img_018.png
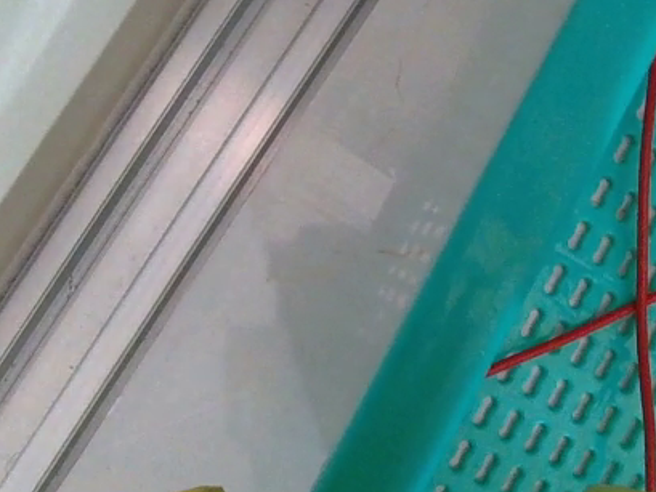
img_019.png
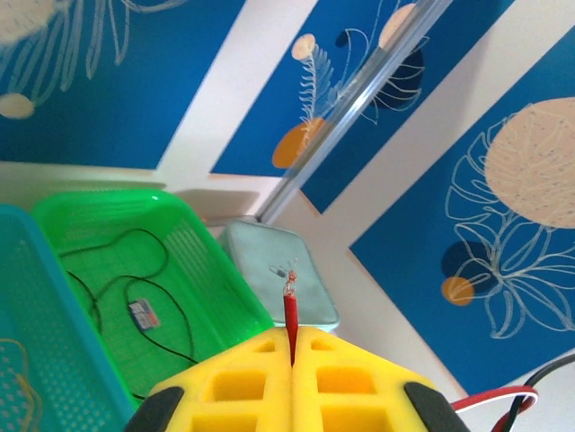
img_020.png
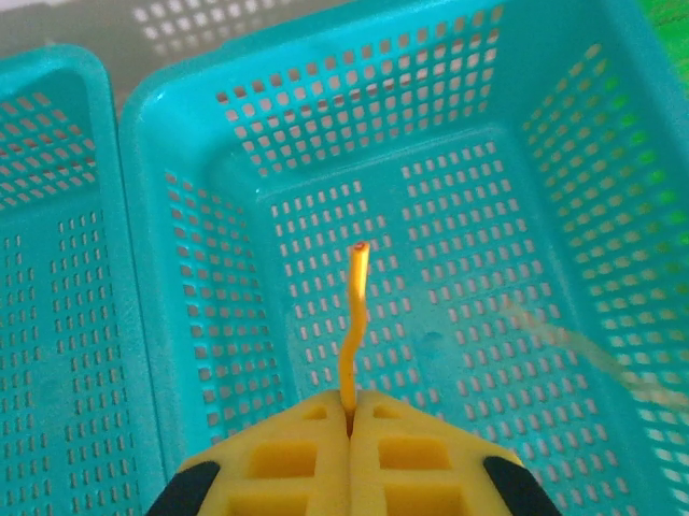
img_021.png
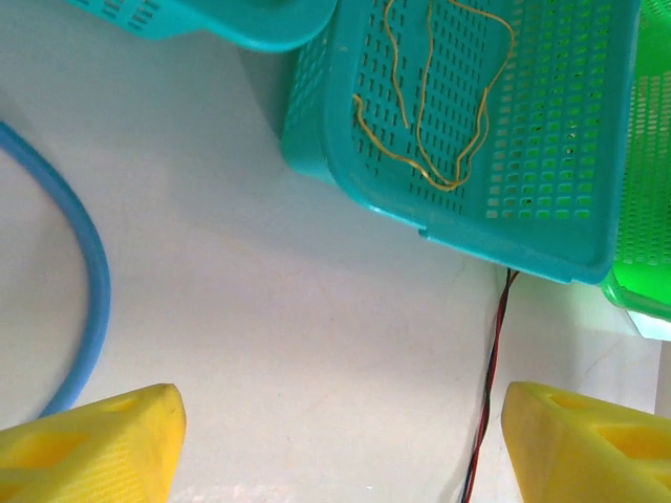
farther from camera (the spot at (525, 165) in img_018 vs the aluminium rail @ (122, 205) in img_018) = aluminium rail @ (122, 205) in img_018
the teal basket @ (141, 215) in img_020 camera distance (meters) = 0.204
